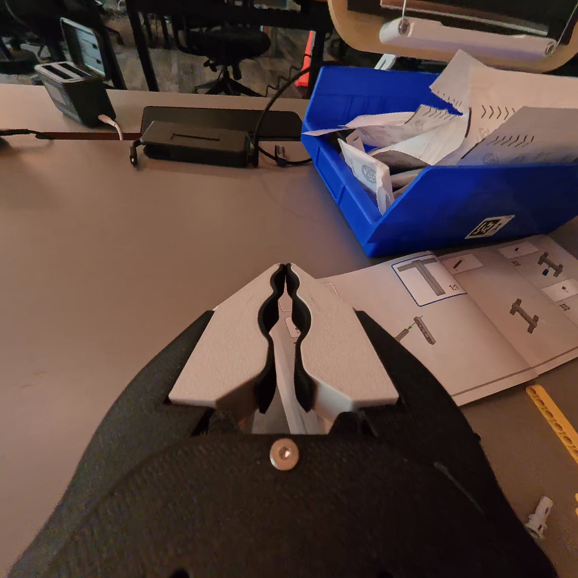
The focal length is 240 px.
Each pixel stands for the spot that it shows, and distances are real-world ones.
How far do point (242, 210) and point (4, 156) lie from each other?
27.8 centimetres

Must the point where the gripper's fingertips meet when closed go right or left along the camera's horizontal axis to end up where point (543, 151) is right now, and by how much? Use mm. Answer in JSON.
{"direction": "right", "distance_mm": 193}

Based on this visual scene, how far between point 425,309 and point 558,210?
0.681 ft

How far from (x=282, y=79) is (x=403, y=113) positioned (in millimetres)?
3149

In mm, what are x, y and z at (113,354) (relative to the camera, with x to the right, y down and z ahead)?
(-121, 45, 167)

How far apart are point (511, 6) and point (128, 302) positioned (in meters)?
0.489

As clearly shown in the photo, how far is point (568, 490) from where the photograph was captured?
0.152 metres

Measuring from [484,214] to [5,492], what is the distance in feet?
1.265

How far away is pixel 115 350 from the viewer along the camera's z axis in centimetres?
16.9

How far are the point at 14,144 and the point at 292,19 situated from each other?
5.178 feet

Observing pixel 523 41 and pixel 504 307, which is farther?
pixel 523 41

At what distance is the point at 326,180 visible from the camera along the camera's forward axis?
273mm

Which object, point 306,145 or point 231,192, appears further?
point 306,145

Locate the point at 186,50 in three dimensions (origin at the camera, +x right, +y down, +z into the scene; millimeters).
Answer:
(-723, -1683, 1711)

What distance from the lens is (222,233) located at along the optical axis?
0.247m

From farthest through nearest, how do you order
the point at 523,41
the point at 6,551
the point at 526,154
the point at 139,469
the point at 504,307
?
the point at 523,41
the point at 504,307
the point at 526,154
the point at 6,551
the point at 139,469

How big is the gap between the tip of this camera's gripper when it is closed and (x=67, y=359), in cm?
16.0

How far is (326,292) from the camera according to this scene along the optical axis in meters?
0.107

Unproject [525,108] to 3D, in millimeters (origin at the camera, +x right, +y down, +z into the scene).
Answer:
(137, -104, 140)

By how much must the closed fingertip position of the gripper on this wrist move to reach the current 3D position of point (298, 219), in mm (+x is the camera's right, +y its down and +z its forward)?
(11, -65, 121)

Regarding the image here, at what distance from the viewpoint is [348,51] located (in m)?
3.237

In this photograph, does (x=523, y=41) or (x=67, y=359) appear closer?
(x=67, y=359)

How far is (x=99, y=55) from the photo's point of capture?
0.311 m

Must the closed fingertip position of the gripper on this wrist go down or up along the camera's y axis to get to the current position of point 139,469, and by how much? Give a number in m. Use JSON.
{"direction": "down", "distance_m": 0.050}

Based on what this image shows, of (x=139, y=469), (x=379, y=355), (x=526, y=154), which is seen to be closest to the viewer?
(x=139, y=469)

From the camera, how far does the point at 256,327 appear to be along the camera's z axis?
87 mm

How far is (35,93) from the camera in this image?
370mm
